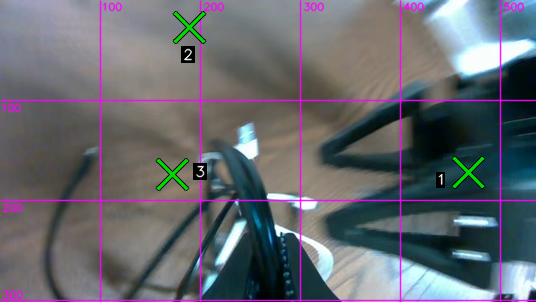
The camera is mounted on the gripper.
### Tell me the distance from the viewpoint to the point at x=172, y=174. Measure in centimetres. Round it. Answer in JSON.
{"estimate_cm": 28}

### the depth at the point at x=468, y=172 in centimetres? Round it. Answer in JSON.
{"estimate_cm": 10}

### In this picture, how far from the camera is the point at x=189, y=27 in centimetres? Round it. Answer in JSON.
{"estimate_cm": 36}

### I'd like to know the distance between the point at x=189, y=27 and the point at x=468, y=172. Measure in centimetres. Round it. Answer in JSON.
{"estimate_cm": 36}

